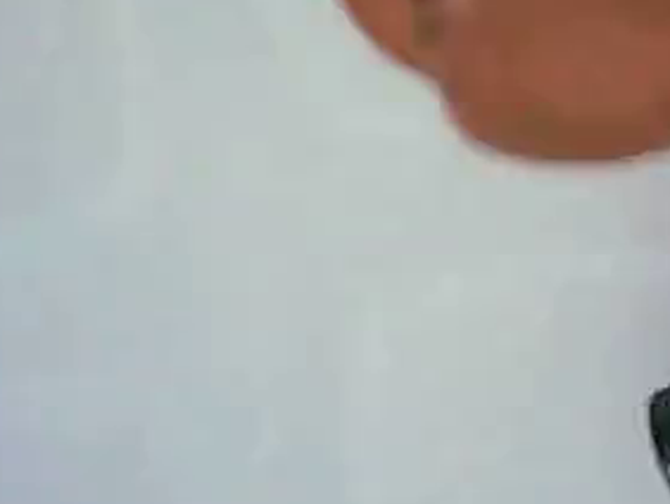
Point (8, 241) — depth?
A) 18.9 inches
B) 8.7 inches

B

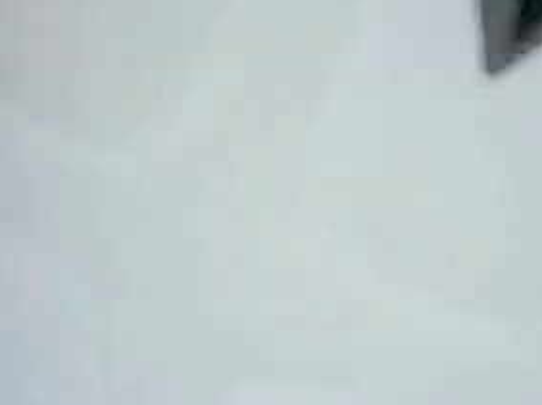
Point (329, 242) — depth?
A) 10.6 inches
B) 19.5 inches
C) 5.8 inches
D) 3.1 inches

A

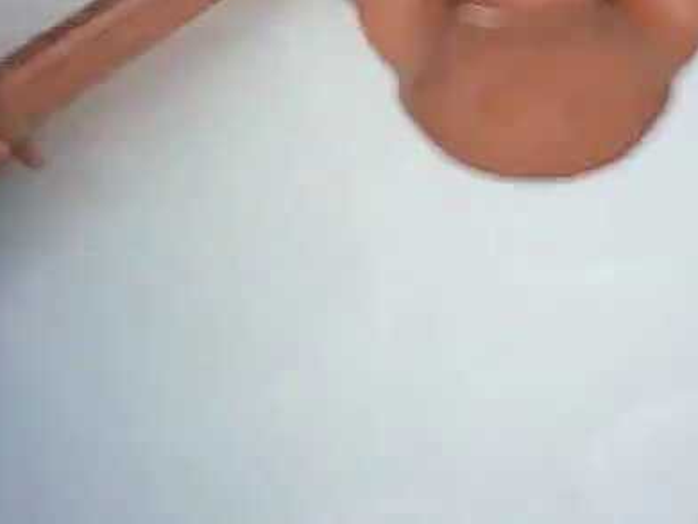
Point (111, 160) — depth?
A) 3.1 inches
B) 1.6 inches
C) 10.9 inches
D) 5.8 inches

C

